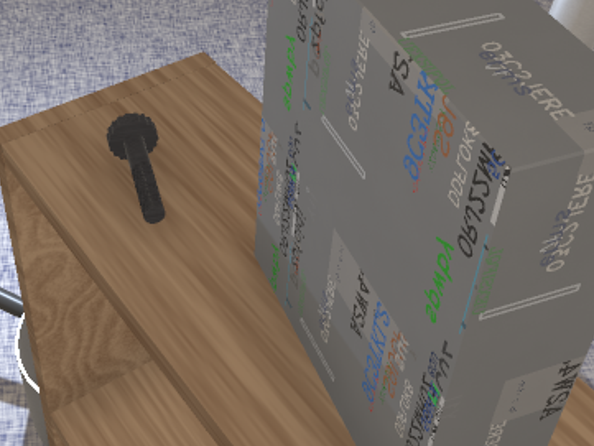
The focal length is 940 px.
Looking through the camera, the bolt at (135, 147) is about 511 mm away.
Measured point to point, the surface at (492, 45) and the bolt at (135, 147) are 266 mm apart.
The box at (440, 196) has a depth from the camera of 287 mm.
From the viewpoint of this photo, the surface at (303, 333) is 441 mm away.
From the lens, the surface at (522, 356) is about 320 mm away.
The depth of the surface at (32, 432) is 1040 mm.
